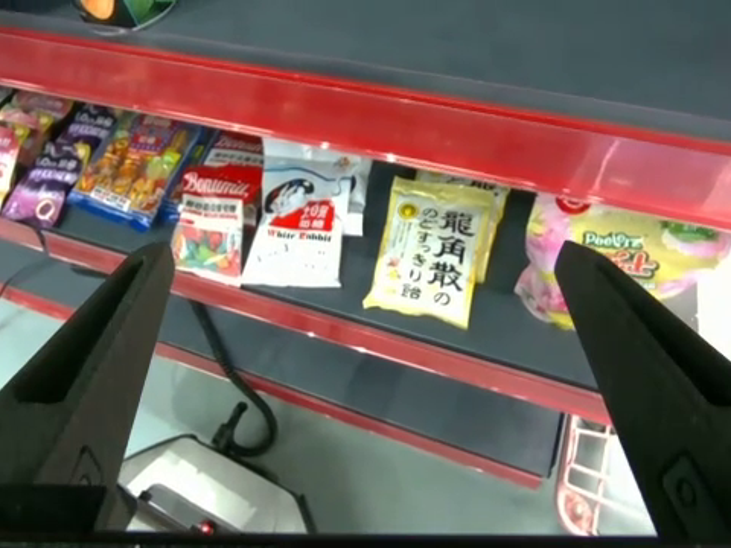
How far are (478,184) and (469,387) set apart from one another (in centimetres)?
48.9

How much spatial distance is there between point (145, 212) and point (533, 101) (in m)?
0.619

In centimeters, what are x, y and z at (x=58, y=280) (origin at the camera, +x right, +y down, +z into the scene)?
(-77.2, 1.7, 117.5)

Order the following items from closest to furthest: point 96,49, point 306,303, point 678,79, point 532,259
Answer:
1. point 678,79
2. point 96,49
3. point 532,259
4. point 306,303

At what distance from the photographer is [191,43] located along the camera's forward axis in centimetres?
27.5

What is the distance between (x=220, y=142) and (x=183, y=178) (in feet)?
0.319

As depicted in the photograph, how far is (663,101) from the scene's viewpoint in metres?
0.231

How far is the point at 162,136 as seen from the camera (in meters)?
0.758

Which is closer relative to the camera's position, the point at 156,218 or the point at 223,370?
the point at 156,218

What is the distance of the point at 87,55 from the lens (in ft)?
0.965

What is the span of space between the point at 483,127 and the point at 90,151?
2.466 ft

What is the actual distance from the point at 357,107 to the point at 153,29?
0.133m

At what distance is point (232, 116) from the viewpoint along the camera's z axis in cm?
29.0

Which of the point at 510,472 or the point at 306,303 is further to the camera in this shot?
the point at 510,472

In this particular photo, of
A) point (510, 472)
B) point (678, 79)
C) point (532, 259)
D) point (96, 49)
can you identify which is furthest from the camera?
point (510, 472)

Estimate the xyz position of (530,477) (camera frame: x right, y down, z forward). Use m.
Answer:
(0.306, 0.383, 0.960)

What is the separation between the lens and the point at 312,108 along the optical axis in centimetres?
27.2

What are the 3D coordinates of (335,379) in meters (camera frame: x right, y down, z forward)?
(-0.067, 0.222, 1.038)

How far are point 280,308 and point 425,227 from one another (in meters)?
0.221

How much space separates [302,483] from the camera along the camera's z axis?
107.1 cm

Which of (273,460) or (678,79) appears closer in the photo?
(678,79)

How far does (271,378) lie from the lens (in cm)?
104.9

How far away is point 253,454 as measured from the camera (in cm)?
107.4
